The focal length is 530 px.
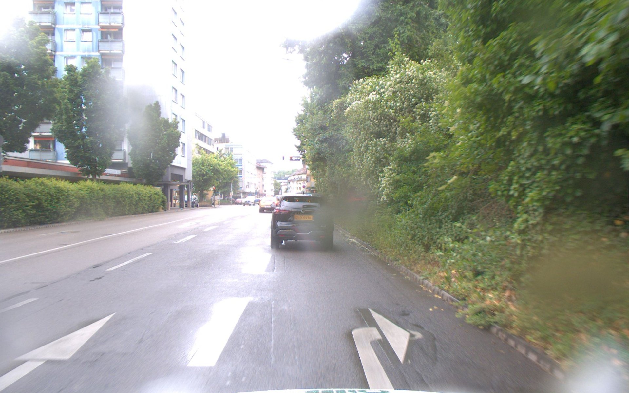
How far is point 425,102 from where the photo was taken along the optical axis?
48.9 ft

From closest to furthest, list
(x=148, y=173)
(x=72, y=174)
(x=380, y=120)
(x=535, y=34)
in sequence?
(x=535, y=34) < (x=380, y=120) < (x=72, y=174) < (x=148, y=173)

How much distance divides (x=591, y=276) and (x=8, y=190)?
83.4 feet

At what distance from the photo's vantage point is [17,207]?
981 inches

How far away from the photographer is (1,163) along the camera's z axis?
79.6 feet

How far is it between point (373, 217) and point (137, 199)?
29790 millimetres

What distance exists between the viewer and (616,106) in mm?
4797

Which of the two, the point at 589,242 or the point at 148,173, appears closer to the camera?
the point at 589,242

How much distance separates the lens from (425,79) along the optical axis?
14.7 metres

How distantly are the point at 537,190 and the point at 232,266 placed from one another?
280 inches

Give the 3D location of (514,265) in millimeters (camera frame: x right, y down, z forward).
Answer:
(2436, 863, 6605)

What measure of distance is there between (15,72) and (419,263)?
71.4 feet

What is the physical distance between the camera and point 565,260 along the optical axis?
569cm

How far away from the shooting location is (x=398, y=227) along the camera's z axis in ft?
38.3

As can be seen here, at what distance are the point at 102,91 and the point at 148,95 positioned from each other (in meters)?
18.4

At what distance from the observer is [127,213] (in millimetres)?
41036

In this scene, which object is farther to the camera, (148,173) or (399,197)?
(148,173)

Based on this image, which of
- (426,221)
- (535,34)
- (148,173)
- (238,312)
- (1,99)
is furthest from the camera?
(148,173)

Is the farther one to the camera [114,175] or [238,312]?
[114,175]

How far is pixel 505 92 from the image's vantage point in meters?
5.78

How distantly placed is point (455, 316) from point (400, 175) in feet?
24.1

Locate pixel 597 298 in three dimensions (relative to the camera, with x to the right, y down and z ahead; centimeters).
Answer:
(265, 96, 504)

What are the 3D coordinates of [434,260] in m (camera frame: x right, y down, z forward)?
(2.23, 1.24, 10.30)
